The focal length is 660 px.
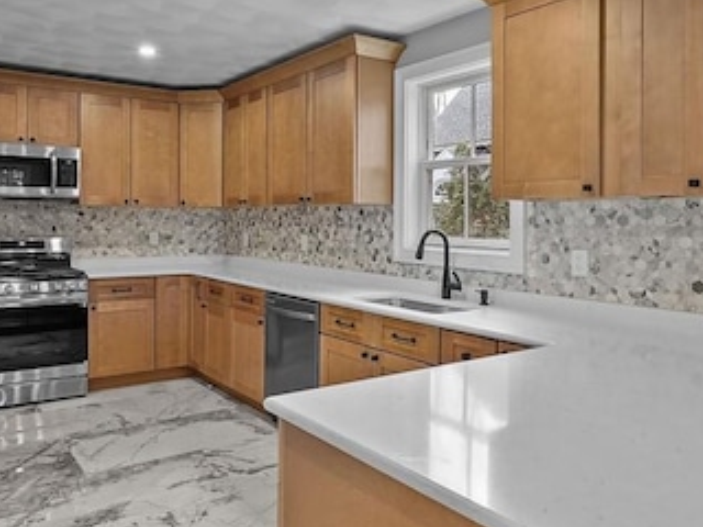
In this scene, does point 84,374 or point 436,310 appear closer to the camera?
point 436,310

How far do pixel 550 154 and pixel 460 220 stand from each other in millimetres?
1157

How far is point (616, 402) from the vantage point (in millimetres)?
1755

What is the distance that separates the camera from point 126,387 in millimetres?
5093

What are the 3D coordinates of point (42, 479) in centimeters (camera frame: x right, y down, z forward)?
(-154, 106, 330)

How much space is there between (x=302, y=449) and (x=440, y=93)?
295 centimetres

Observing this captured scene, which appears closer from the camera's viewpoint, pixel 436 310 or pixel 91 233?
pixel 436 310

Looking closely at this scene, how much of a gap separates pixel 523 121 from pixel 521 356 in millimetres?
1152

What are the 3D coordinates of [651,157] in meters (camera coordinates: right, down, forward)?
(1.09, -0.40, 2.49)

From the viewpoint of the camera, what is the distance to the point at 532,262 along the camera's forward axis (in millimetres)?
3380

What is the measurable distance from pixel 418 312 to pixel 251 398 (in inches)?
71.0

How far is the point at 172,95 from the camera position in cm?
543

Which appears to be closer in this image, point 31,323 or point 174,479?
point 174,479

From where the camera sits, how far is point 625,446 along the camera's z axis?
1.42m

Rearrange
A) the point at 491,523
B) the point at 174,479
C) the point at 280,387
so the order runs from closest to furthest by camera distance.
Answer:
the point at 491,523 → the point at 174,479 → the point at 280,387

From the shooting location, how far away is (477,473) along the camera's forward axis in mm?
1240

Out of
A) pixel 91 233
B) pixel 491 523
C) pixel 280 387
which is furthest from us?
pixel 91 233

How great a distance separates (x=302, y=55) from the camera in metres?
4.39

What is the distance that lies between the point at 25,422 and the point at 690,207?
12.9 feet

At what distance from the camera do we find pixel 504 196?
10.1 ft

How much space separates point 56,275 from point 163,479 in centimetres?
204

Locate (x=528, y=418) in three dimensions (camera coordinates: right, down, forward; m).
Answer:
(0.39, 0.34, 1.58)

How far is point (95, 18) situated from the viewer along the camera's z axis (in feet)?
11.6
